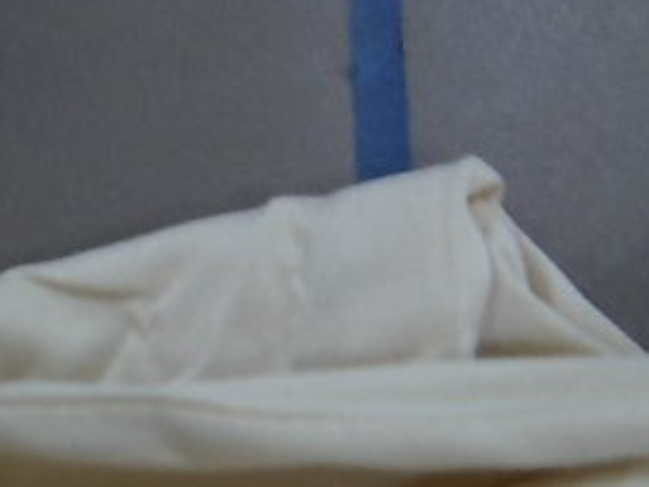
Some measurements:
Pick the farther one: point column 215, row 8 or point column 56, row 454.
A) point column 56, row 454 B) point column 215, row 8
B
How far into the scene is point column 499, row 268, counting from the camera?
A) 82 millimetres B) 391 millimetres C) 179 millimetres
C
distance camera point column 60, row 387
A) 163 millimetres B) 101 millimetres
A
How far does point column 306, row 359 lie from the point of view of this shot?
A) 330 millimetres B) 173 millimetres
B
